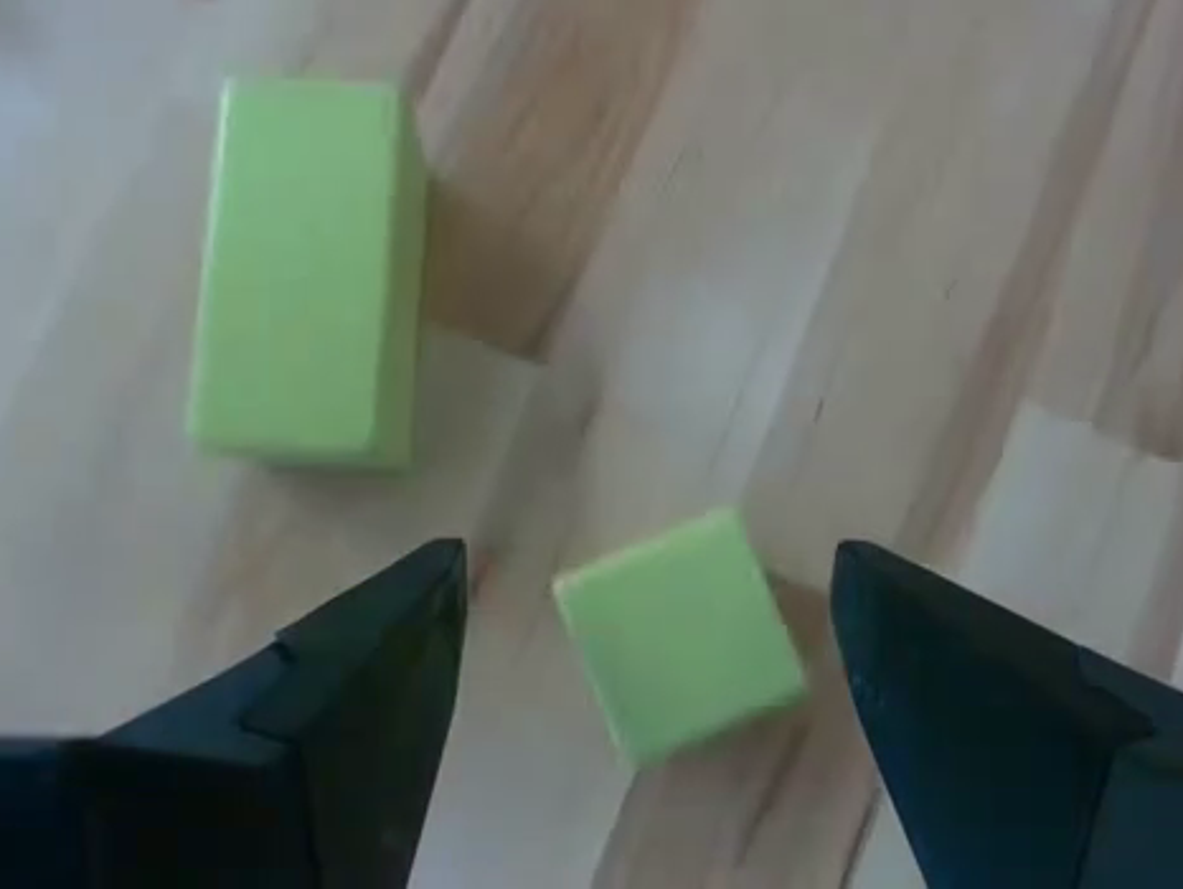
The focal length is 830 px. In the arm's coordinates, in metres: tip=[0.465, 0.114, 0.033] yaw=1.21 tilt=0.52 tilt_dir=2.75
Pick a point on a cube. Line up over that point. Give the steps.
Cube: at (676, 633)
Where the gripper would land: (658, 583)
Offset right in the image ~ 0.003 m
Offset up in the image ~ -0.007 m
Image right, in the arm's axes = (cos(yaw), sin(yaw)) = (cos(1.21), sin(1.21)) = (0.353, 0.936)
Image up, in the arm's axes = (-sin(yaw), cos(yaw)) = (-0.936, 0.353)
Move = offset right * image right + offset up * image up = 0.003 * (0.353, 0.936) + (-0.007) * (-0.936, 0.353) = (0.008, 0.000) m
Goal = tip + move = (0.465, 0.114) + (0.008, 0.000) = (0.473, 0.114) m
Length of the move = sqrt(0.008**2 + 0.000**2) = 0.008 m
Lined up before moving (within 0.02 m)? 0.008 < 0.02, so yes
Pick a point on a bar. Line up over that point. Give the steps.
Bar: at (303, 267)
Where the gripper would land: (658, 583)
Offset right in the image ~ -0.053 m
Offset up in the image ~ 0.047 m
Image right, in the arm's axes = (cos(yaw), sin(yaw)) = (cos(1.21), sin(1.21)) = (0.353, 0.936)
Image up, in the arm's axes = (-sin(yaw), cos(yaw)) = (-0.936, 0.353)
Move = offset right * image right + offset up * image up = -0.053 * (0.353, 0.936) + 0.047 * (-0.936, 0.353) = (-0.063, -0.033) m
Goal = tip + move = (0.465, 0.114) + (-0.063, -0.033) = (0.402, 0.081) m
Length of the move = sqrt((-0.063)**2 + (-0.033)**2) = 0.071 m
Lined up before moving (within 0.02 m)? 0.071 >= 0.02, so no
